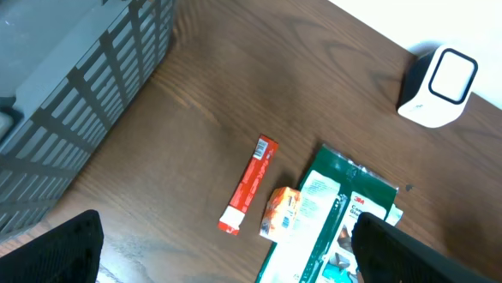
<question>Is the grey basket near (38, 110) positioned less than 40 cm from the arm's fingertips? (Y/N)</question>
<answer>Y.</answer>
